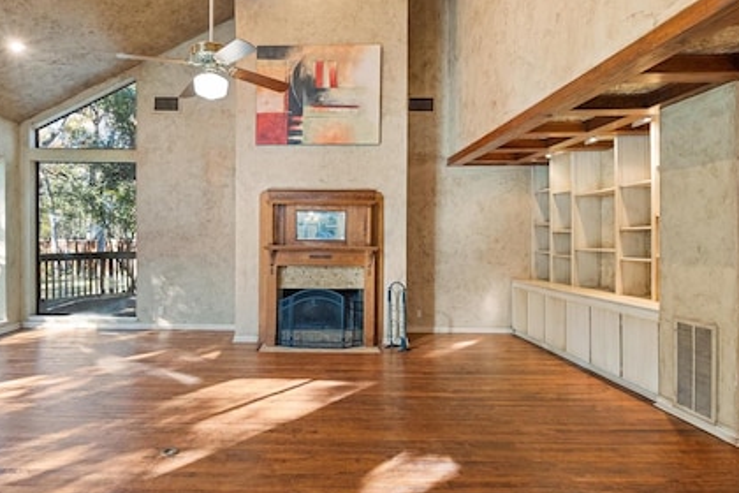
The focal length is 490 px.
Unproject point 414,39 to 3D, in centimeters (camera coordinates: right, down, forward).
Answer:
(63, -312, 747)

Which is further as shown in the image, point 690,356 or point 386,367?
point 386,367

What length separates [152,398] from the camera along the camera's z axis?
159 inches

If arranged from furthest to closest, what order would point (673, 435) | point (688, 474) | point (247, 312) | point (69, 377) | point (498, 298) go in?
point (498, 298), point (247, 312), point (69, 377), point (673, 435), point (688, 474)

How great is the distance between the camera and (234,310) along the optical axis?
7011mm

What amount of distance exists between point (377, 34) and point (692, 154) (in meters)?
4.01

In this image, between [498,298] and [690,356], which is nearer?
[690,356]

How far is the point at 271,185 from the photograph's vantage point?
6353mm

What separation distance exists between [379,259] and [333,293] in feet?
2.45

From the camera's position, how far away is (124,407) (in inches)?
149

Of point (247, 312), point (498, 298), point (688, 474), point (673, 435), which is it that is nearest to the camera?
point (688, 474)

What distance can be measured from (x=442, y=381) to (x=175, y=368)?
279 cm

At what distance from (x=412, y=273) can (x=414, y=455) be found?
4.38 metres

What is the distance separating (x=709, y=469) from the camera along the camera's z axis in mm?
3215

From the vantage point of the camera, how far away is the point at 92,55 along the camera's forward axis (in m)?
6.15

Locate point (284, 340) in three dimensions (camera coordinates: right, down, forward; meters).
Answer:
(-1.14, 1.23, 6.25)

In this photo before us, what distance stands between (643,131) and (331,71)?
3.62 meters

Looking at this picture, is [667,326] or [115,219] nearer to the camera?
[667,326]

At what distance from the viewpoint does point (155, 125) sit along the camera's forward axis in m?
7.10

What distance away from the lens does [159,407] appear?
3.83 metres

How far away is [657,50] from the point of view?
8.60 ft

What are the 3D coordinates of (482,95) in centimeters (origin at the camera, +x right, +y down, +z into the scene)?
(119, -164, 548)

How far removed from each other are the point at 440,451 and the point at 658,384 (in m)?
2.28
